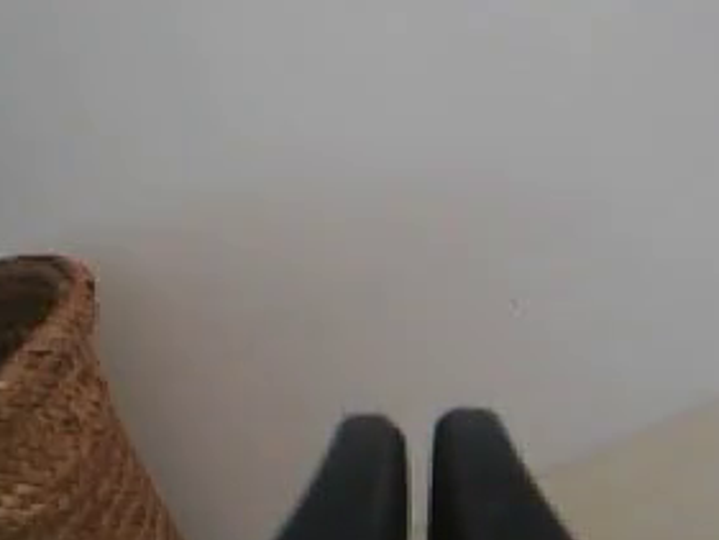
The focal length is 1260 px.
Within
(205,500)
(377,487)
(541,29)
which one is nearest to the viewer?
(377,487)

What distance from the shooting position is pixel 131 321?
0.648 metres

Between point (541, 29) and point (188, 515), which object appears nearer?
point (541, 29)

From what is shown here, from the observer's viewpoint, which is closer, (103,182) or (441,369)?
(103,182)

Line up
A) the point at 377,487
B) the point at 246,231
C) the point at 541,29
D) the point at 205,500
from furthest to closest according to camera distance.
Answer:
the point at 205,500 → the point at 246,231 → the point at 541,29 → the point at 377,487

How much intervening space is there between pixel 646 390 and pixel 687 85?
0.169m

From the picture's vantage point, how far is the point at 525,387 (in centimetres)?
67.0

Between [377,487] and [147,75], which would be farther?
[147,75]

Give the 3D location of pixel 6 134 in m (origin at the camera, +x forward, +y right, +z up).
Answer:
(0.605, -0.167, 0.065)

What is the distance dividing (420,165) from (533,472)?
18.9 centimetres

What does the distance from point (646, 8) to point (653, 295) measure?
0.498ft

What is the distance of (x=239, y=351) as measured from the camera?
2.157ft

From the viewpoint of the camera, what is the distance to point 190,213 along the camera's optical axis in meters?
0.624

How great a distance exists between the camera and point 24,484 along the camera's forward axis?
1.642ft

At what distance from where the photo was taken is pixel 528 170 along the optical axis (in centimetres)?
61.7

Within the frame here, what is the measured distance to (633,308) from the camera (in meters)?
0.651

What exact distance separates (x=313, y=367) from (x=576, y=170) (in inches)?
6.71

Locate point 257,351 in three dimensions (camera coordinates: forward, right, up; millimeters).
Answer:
(658, -52, -42)

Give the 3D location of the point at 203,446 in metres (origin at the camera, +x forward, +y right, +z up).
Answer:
(0.681, -0.082, -0.092)

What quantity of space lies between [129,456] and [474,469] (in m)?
0.493

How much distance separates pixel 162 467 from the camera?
0.686 m

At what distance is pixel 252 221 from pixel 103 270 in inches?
3.06

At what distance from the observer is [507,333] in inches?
25.80
